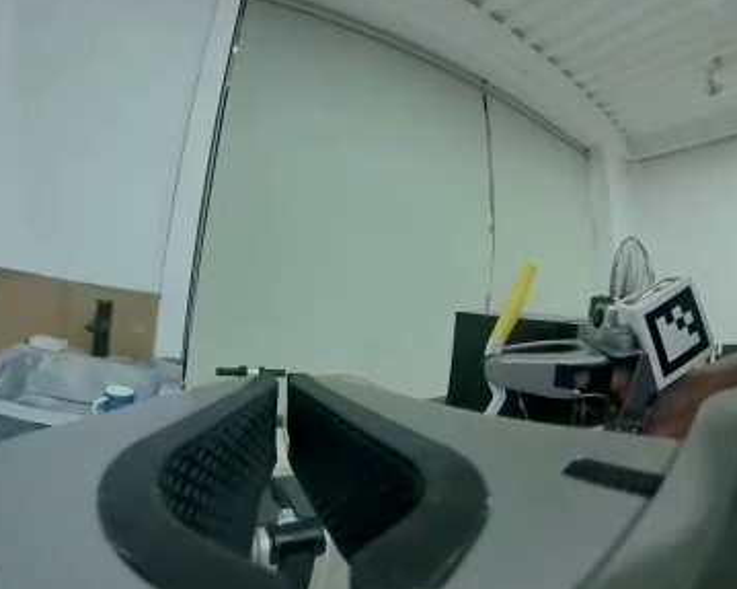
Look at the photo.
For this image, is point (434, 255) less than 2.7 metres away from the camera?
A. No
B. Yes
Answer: B. Yes
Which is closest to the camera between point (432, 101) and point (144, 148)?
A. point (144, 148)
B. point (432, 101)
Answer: A. point (144, 148)
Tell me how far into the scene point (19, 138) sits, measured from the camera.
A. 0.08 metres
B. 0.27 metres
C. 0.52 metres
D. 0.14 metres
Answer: C. 0.52 metres
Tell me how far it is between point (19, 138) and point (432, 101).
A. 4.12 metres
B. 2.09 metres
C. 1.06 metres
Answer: B. 2.09 metres
